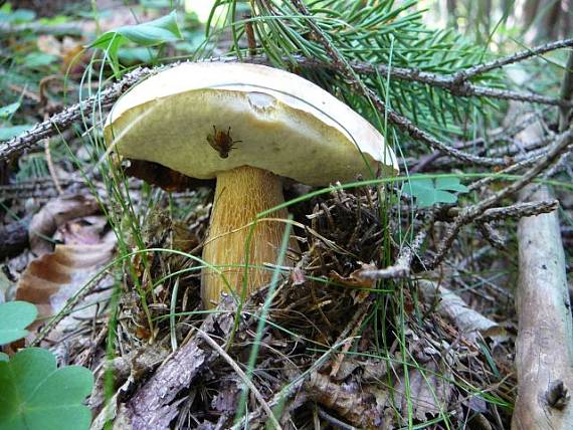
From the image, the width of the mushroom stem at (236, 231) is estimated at 2.8cm.
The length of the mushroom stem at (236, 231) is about 5.8cm.
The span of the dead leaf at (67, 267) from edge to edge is 3.3cm.
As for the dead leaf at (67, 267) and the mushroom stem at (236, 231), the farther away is the dead leaf.
